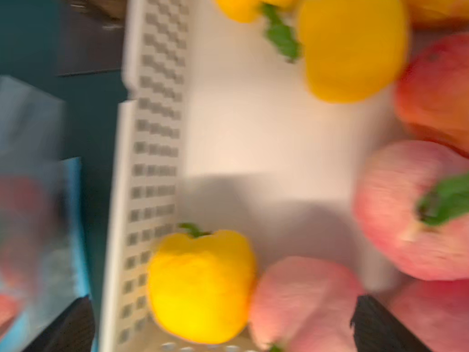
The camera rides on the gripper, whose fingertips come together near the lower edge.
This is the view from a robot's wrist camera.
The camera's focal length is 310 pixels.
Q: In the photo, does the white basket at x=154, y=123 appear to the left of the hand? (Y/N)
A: Y
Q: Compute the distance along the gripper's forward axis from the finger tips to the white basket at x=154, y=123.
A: About 6.0 inches
